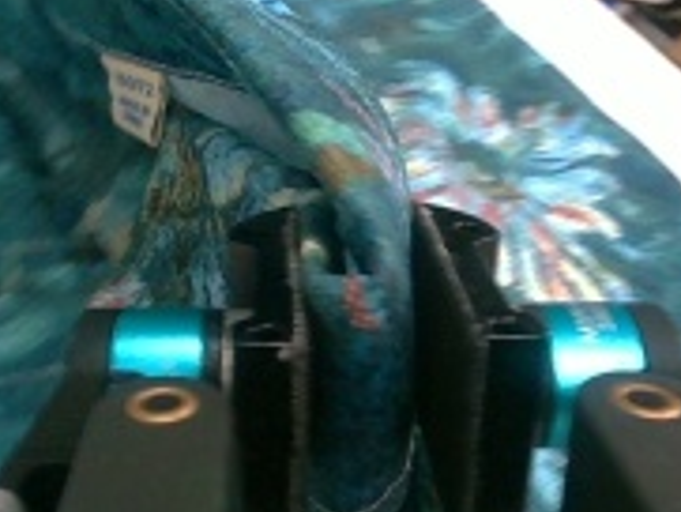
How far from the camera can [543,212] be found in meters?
0.267

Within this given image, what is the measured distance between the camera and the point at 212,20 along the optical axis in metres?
0.138

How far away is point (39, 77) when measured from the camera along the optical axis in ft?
0.642

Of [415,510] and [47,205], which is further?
[47,205]

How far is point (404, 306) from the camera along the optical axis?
101 millimetres

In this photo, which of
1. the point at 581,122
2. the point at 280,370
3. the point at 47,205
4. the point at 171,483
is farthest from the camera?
the point at 581,122

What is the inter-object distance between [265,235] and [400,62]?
220 mm

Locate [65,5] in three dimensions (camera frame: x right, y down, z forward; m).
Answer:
(-0.061, -0.055, 0.177)

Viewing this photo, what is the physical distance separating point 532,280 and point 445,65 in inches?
4.62

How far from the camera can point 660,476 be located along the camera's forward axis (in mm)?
62

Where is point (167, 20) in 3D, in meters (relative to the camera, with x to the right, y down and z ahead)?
(-0.032, -0.044, 0.151)

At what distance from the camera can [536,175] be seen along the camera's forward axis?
281mm

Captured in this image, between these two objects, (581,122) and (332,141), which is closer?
(332,141)

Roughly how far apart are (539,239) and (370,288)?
16.4 cm

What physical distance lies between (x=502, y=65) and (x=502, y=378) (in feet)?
0.846

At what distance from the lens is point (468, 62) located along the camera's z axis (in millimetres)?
327

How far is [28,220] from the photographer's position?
0.578ft
